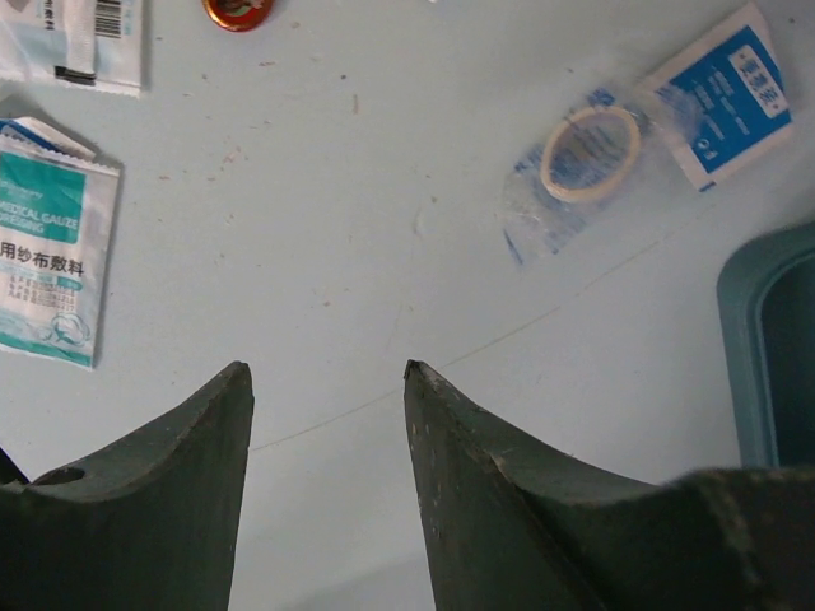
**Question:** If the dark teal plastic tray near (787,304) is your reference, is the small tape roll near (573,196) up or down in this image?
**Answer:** up

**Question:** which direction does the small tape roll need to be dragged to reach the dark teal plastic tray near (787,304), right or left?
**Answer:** right

